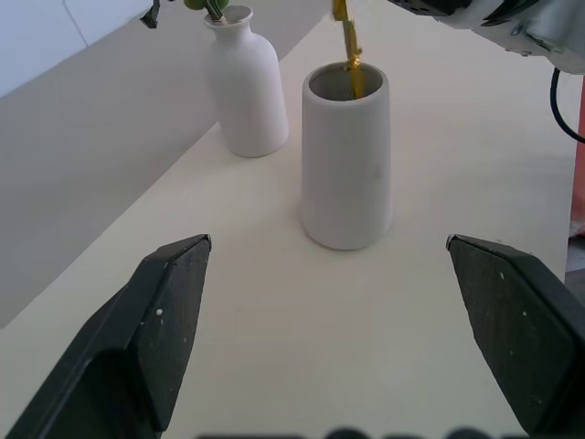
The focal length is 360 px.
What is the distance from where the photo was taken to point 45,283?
338 mm

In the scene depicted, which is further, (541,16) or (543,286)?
(541,16)

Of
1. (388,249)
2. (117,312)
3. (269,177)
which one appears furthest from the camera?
(269,177)

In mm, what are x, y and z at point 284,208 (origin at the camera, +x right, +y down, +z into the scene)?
(-7, -13, 353)

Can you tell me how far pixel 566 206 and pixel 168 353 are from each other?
0.364 meters

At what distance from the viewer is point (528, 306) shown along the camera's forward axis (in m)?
0.067

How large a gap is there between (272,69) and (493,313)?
0.327m

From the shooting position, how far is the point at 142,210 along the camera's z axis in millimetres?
382

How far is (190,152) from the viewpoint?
1.411 ft

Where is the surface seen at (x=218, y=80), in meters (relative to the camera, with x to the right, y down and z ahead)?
(-0.072, -0.137, 0.348)

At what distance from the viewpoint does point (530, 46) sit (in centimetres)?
23.9

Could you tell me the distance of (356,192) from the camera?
10.54 inches

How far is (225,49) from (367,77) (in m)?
0.162

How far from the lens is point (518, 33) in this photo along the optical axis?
22.9 centimetres

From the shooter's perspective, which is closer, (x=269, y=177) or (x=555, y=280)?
(x=555, y=280)

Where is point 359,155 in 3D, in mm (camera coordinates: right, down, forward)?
(46, -45, 246)

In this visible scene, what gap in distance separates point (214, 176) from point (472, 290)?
341 millimetres

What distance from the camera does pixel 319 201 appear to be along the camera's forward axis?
279 millimetres

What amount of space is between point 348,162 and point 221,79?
0.174 m

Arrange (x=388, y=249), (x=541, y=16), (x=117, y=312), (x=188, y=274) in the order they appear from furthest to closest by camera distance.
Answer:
(x=388, y=249) > (x=541, y=16) > (x=188, y=274) > (x=117, y=312)

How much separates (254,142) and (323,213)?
15.0cm

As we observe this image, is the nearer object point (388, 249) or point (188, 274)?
point (188, 274)

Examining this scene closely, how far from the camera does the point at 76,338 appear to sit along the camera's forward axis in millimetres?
61
